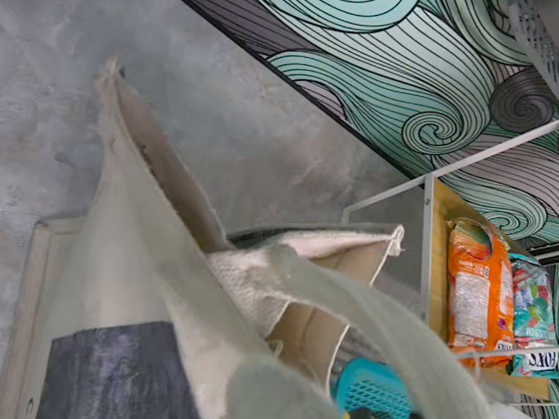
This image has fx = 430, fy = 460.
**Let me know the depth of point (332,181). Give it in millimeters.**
Its depth is about 633 millimeters.

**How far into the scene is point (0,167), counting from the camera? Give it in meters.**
0.407 meters from the camera.

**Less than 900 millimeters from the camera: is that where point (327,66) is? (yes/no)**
Yes

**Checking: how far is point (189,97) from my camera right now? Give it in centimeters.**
About 52.8 centimeters from the camera.

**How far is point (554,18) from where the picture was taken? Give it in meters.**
It's 0.299 meters away.

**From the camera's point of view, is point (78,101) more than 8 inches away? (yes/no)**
Yes

